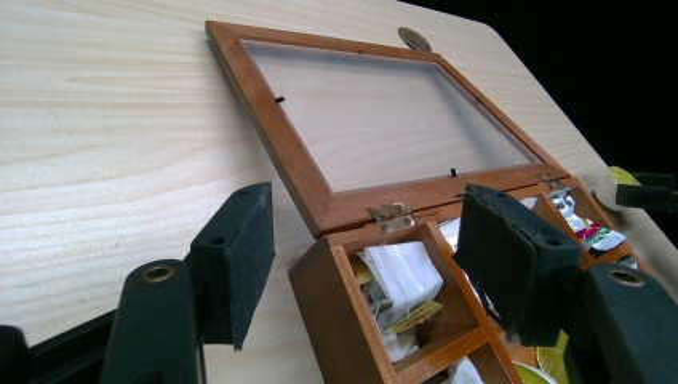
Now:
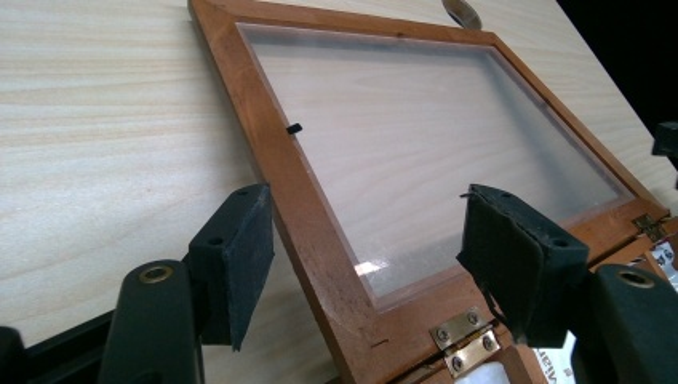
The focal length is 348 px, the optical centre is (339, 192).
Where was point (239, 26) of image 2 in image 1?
[241, 41]
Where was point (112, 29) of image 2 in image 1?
[155, 43]
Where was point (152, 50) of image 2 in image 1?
[181, 56]
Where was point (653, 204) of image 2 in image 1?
[557, 168]
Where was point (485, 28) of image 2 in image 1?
[433, 51]
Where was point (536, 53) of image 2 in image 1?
[479, 71]
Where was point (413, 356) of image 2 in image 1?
[355, 217]
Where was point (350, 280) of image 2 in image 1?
[316, 178]
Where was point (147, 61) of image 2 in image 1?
[178, 63]
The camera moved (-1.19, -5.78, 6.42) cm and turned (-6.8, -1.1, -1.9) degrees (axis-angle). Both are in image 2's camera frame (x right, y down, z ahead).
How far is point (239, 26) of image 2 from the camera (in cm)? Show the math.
Match in image 1: (241, 41)
Lens distortion: small
Without the rotation = (241, 41) rotated by (6.8, 1.1, 1.9) degrees = (248, -13)
Shift in y = -13 - 26 = -39 px
Pixels from centre = -13 - 192 = -205 px
Depth = (focal length × move down - pixels from centre × move ahead) / shift = (348 × (-5.78) - (-205) × 6.42) / (-39) = (-2011.44 - (-1316.1)) / (-39) = -695.34 / (-39) = 17.8 cm
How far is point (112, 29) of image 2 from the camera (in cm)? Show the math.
Match in image 1: (155, 43)
Lens distortion: small
Without the rotation = (155, 43) rotated by (6.8, 1.1, 1.9) degrees = (158, -13)
Shift in x = 158 - 112 = 46 px
Pixels from centre = 158 - 339 = -181 px
Depth = (focal length × move right - pixels from centre × move ahead) / shift = (348 × (-1.19) - (-181) × 6.42) / 46 = (-414.12 - (-1162.02)) / 46 = 747.9 / 46 = 16.3 cm
